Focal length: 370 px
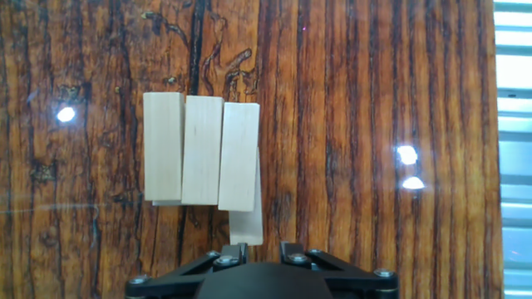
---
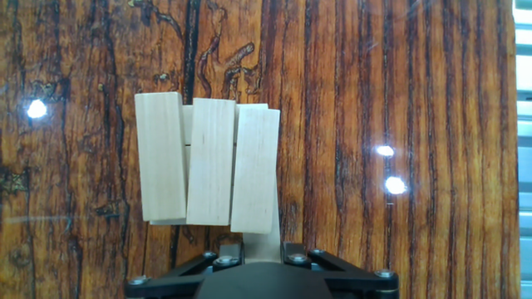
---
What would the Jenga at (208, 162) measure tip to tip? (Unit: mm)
~75 mm.
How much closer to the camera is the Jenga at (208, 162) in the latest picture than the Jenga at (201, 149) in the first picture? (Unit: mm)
34 mm.
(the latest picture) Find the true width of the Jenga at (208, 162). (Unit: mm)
~25 mm.
